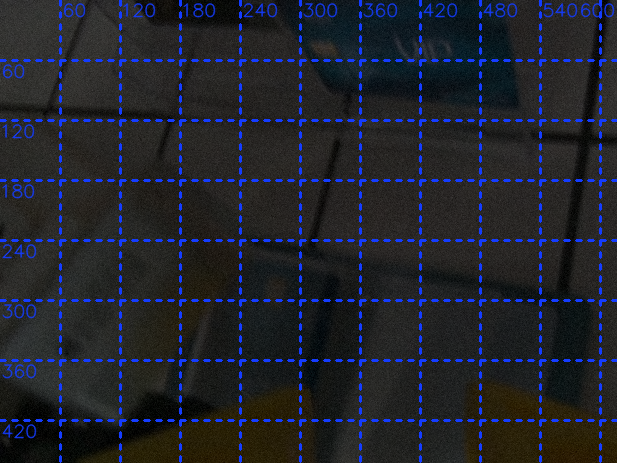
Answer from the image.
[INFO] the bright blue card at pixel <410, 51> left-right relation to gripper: right
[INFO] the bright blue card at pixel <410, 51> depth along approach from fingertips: 5 in
